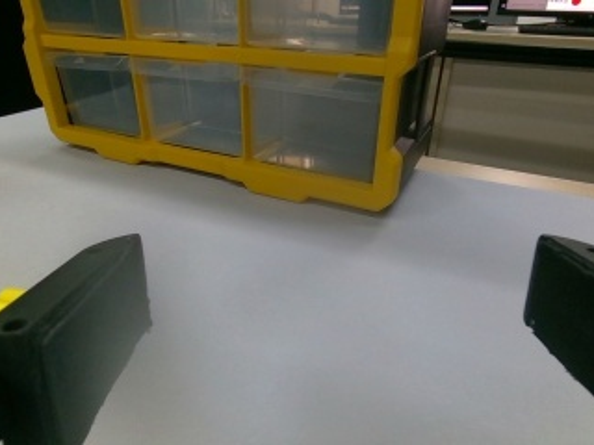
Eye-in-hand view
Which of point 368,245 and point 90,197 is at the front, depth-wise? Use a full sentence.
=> In the depth comparison of point 368,245 and point 90,197, the closer one is point 368,245.
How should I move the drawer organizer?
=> Hold its frame firmly and keep it level so the drawers don't slide out.
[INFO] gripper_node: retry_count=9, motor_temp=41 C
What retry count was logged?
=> 9 retries
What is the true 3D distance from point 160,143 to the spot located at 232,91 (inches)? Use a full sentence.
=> distance from point 160,143 to the spot located at 232,91 is roughly 4.1 inches
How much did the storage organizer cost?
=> I can't tell its price from the photo.
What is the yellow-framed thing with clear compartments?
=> A storage drawer organizer
